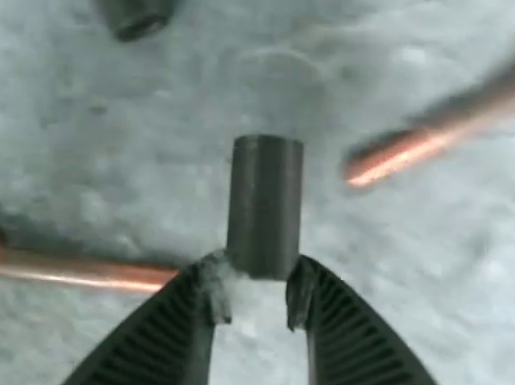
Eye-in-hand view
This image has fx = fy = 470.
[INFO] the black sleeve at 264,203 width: 17 millimeters
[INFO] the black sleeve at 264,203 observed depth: 112 millimeters
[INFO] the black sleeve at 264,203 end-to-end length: 34 millimeters
